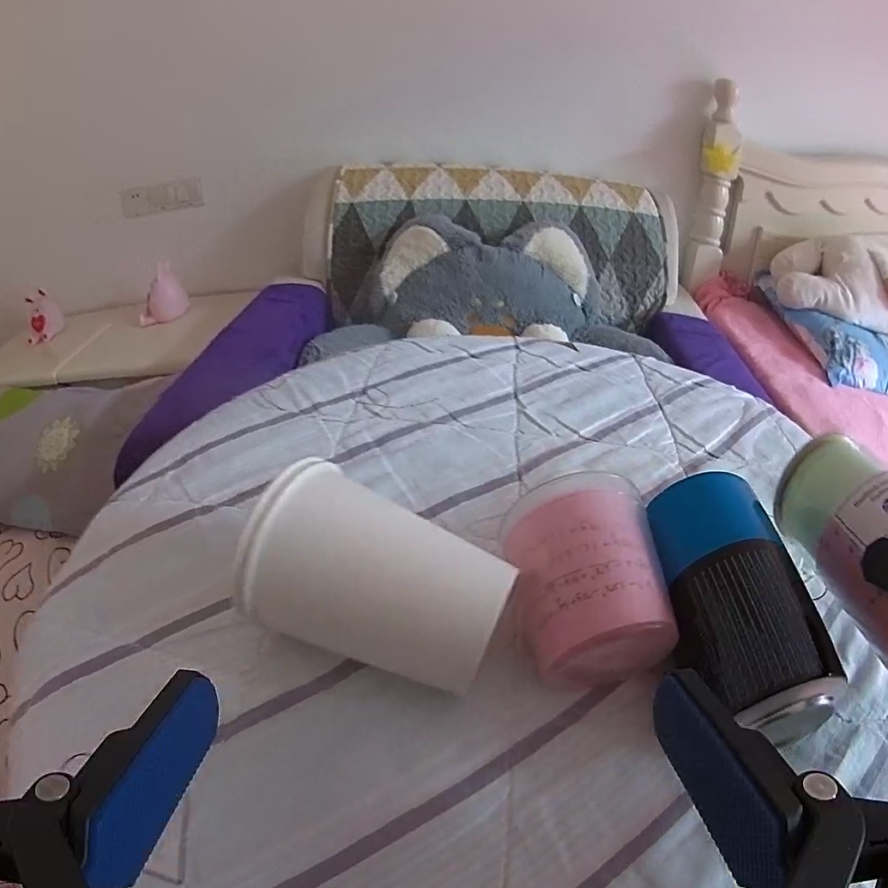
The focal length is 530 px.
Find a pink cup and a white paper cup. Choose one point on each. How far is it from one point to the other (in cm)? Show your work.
Pink cup: at (598, 621), depth: about 17.5 cm
White paper cup: at (336, 566), depth: about 18.2 cm
Gap across the image: about 9.3 cm
Depth gap = 18.2 - 17.5 = 0.7 cm
Distance = sqrt(gap across the image^2 + depth gap^2) = sqrt(9.3^2 + 0.7^2) = 9.3 cm
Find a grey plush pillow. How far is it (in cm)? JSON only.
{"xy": [40, 462], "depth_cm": 82.3}
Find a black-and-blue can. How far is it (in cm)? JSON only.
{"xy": [755, 637], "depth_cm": 15.8}
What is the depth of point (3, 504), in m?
0.828
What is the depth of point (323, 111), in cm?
88.9
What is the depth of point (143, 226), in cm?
107.5
